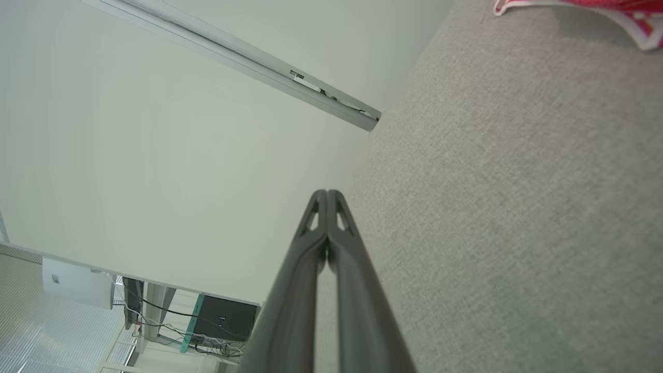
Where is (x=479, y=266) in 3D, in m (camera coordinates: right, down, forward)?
(0.089, 0.050, 0.149)

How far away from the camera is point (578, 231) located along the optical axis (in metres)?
0.113

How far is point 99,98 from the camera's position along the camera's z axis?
63.7cm

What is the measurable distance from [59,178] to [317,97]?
0.870 metres

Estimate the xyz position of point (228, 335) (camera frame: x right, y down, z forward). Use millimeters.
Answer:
(-729, 1089, 1757)

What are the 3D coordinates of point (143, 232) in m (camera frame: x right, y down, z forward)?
(-0.684, 0.182, 0.900)

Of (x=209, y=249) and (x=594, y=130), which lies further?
(x=209, y=249)

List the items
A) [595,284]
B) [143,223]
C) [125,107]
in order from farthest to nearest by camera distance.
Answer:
[143,223]
[125,107]
[595,284]

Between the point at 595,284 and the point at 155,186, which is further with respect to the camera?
the point at 155,186

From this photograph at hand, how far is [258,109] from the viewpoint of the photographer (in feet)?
2.181

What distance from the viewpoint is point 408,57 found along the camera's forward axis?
0.601 metres

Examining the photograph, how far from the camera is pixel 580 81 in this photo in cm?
13.3

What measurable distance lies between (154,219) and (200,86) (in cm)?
52.9

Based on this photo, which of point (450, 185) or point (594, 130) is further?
point (450, 185)

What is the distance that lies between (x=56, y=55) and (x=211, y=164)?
0.439 m

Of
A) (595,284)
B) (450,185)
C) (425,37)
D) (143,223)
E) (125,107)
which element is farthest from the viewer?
(143,223)

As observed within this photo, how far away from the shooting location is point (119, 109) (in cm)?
65.4

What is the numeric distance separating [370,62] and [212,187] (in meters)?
0.595

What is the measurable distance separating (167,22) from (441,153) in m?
0.664

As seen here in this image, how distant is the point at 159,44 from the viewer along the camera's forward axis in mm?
573

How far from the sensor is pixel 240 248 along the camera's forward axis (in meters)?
0.963

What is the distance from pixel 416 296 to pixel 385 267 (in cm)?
4.5

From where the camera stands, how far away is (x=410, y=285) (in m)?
0.192
